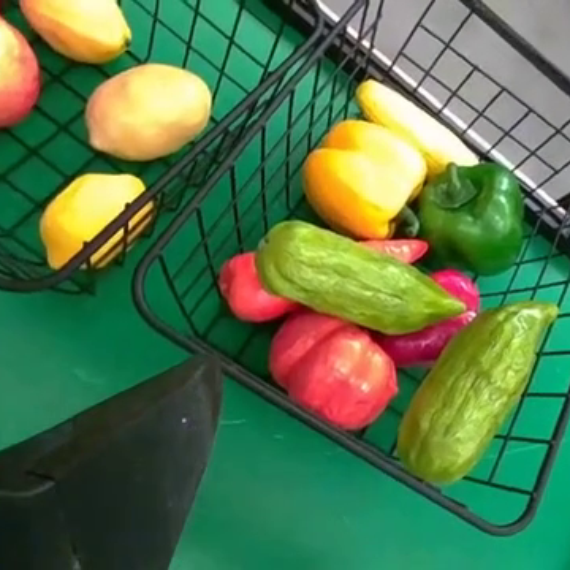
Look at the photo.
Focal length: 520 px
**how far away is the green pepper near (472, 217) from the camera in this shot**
About 34.9 cm from the camera.

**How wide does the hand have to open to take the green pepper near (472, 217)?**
I'd put it at 7.4 cm.

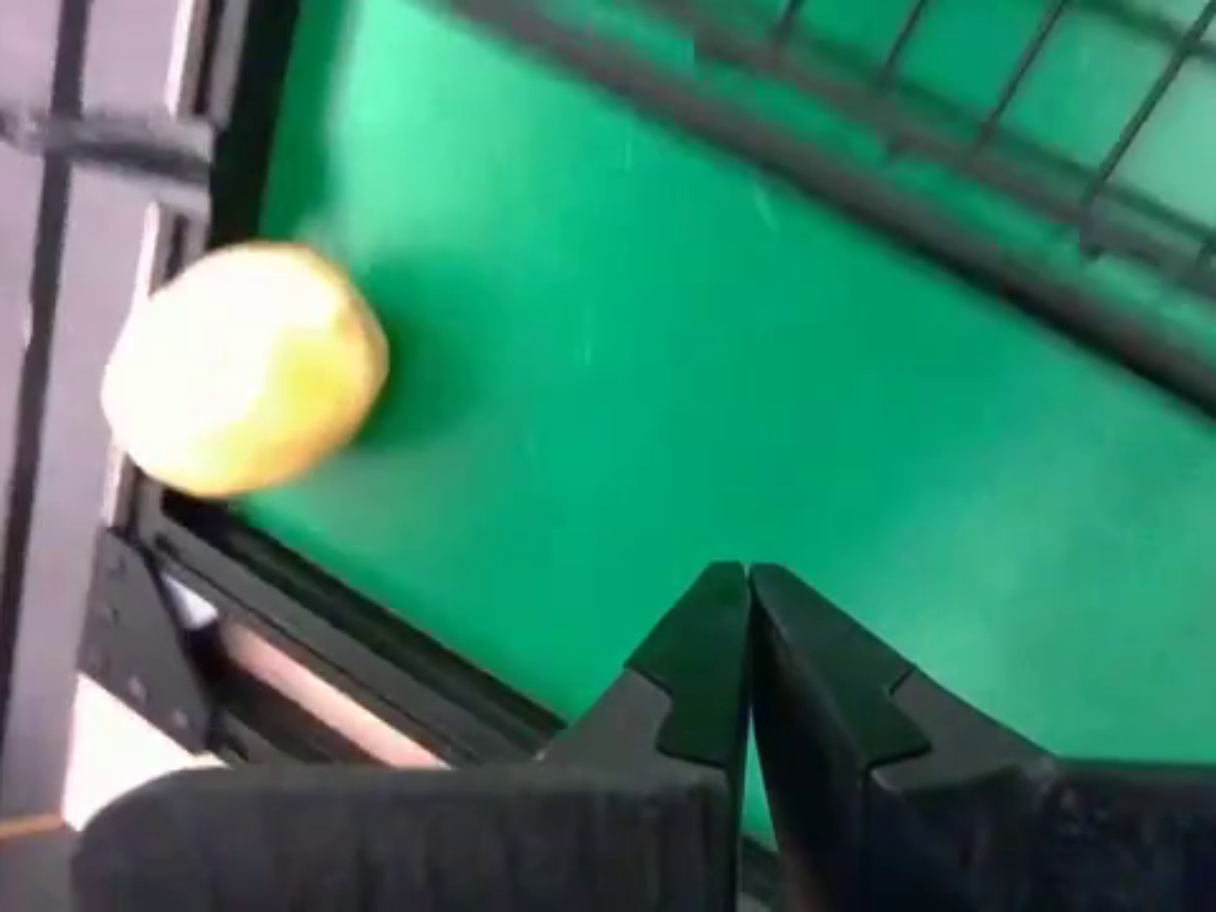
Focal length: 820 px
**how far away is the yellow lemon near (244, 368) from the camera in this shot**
About 20.1 cm from the camera.

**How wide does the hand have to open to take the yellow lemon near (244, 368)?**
I'd put it at 7.5 cm.

